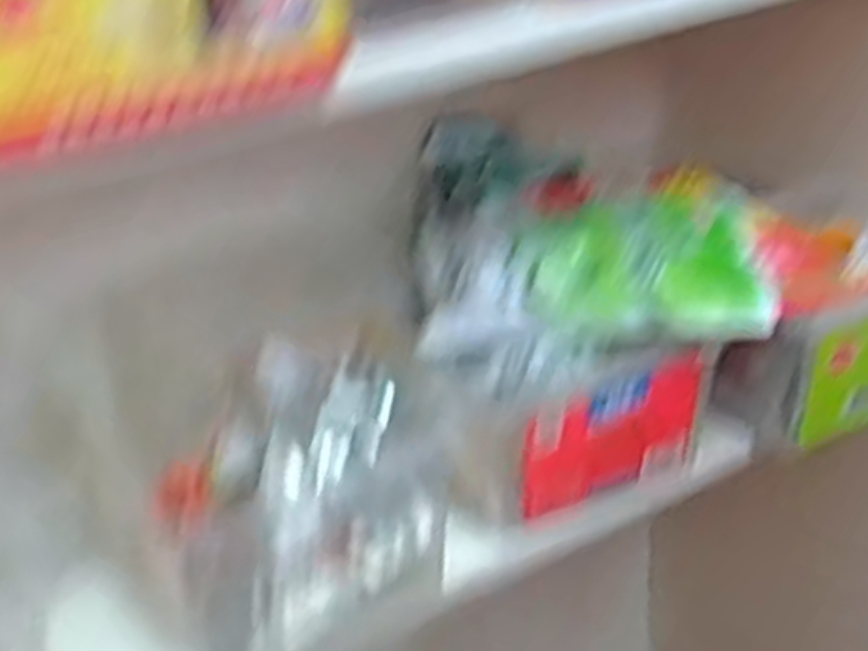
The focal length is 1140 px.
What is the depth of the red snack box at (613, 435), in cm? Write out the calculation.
Opposite edges: (519, 471), (704, 395)
Real span ~ 13.0 cm
Span in the image = sqrt((704 - 519)**2 + (471 - 395)**2) = 200 px
Distance from the camera = focal length * real span / span in the image = 1140 * 13.0 / 200 = 74.1 cm
